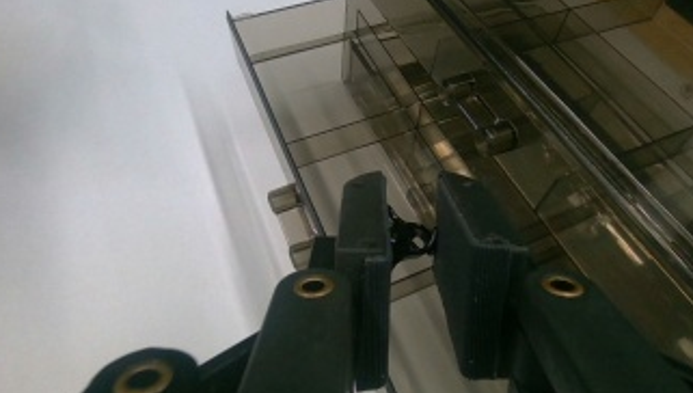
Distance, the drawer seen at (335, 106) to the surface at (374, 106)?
0.029 metres or so.
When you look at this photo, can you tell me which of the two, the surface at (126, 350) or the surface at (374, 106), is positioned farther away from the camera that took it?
I'd go with the surface at (374, 106).
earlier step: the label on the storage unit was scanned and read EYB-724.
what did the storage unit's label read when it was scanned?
the label read EYB-724.
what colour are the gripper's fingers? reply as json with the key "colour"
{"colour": "black"}
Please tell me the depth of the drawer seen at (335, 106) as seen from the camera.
It's roughly 0.280 metres from the lens.
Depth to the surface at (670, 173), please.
It's roughly 0.170 metres from the lens.
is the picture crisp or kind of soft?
it's kind of soft and grainy, without much fine detail.
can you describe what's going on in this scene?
a robot gripper is held over a see-through, smoky plastic organiser with divided compartments. there's a small dark object between or just beyond its fingers, and the organiser sits on a plain pale surface.
